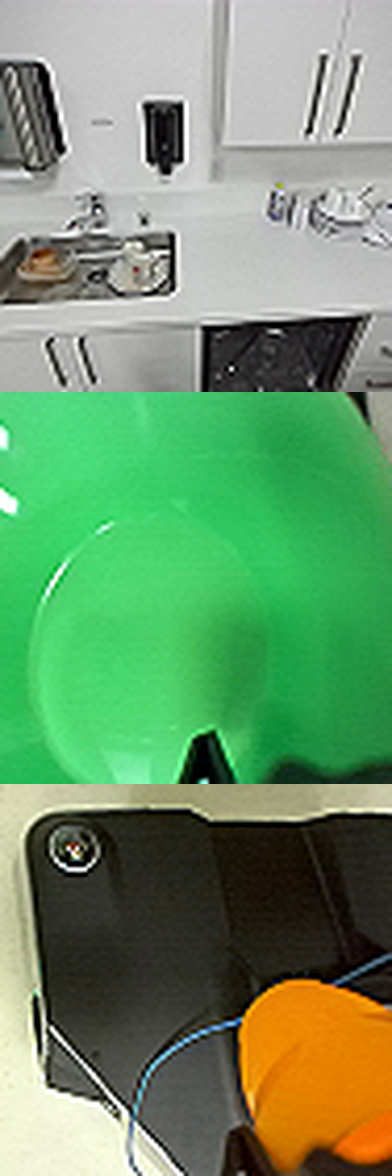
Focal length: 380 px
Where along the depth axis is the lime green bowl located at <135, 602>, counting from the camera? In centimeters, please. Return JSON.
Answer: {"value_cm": 18.6}
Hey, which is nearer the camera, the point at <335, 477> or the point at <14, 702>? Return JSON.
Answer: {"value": "point at <335, 477>"}
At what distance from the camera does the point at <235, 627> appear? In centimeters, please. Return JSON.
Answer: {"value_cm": 16.4}
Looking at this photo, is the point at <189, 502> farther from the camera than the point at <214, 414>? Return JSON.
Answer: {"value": true}
